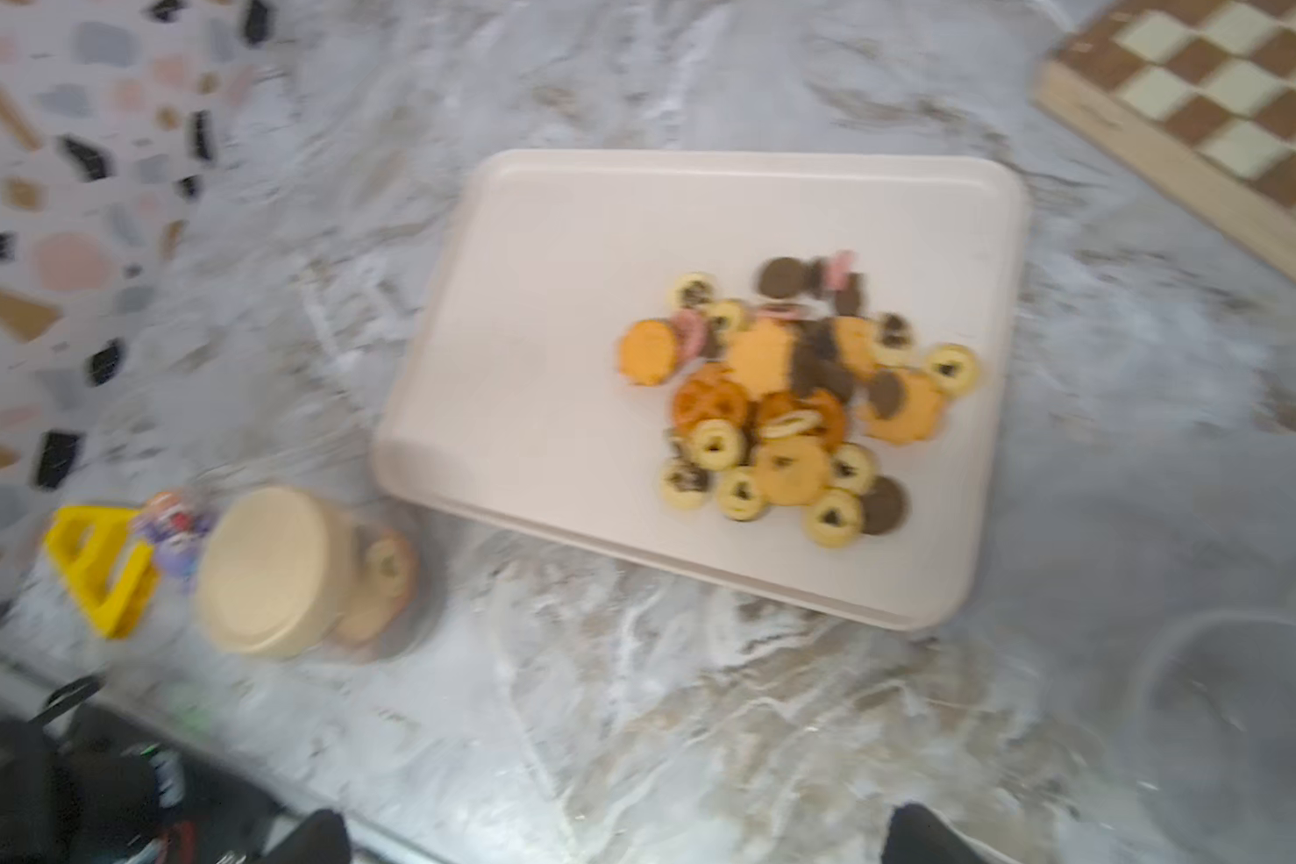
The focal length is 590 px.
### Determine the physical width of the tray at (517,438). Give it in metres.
The span of the tray at (517,438) from edge to edge is 0.270 metres.

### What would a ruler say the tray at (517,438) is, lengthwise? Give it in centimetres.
Along its longest axis, the tray at (517,438) measures 38.6 centimetres.

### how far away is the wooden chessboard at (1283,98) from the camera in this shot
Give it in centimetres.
Relative to the camera, the wooden chessboard at (1283,98) sits at a depth of 29.5 centimetres.

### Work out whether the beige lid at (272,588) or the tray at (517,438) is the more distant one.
Checking the beige lid at (272,588) against the tray at (517,438), the farther from the camera turns out to be the tray.

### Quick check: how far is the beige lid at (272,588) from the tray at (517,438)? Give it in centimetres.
The direct distance between the beige lid at (272,588) and the tray at (517,438) works out to 16.9 centimetres.

